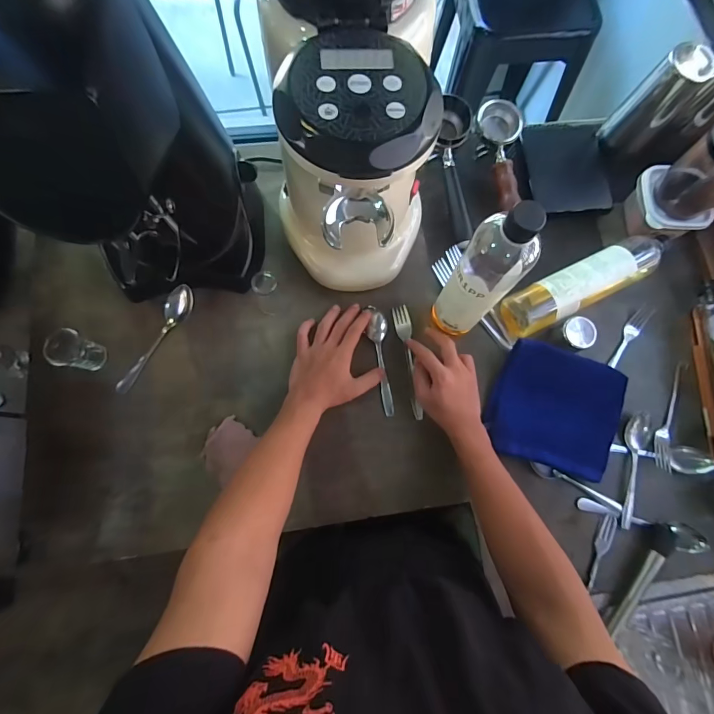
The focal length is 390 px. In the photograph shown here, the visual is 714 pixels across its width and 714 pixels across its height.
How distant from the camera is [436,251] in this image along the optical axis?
0.612 meters

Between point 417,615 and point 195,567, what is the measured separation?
175 mm

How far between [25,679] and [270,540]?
1.544 meters

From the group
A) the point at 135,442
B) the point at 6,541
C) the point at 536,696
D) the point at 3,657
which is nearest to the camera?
the point at 536,696

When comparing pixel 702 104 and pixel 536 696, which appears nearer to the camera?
pixel 536 696

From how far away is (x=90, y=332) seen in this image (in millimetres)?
575

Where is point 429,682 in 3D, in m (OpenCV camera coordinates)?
(0.045, 0.200, 0.233)

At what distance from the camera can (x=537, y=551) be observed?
0.390m

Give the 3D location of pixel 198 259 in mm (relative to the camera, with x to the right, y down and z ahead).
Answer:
(-216, -134, 552)

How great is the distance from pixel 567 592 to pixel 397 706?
0.741 ft

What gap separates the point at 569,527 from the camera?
520 mm

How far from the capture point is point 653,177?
56.9 cm

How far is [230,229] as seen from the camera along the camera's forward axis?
1.781ft

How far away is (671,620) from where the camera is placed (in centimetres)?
50.6

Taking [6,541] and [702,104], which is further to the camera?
[702,104]

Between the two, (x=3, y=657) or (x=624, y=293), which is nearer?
(x=624, y=293)

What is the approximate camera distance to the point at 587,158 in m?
0.632

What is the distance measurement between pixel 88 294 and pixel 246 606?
517mm

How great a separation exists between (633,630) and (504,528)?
28.7 centimetres

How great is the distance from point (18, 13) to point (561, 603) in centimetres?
64.4

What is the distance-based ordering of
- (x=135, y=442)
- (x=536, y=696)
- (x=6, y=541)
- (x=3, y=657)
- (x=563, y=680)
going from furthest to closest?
1. (x=3, y=657)
2. (x=135, y=442)
3. (x=6, y=541)
4. (x=563, y=680)
5. (x=536, y=696)

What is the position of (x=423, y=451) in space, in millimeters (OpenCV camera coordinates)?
(96, 134, 541)

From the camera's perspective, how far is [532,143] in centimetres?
62.4
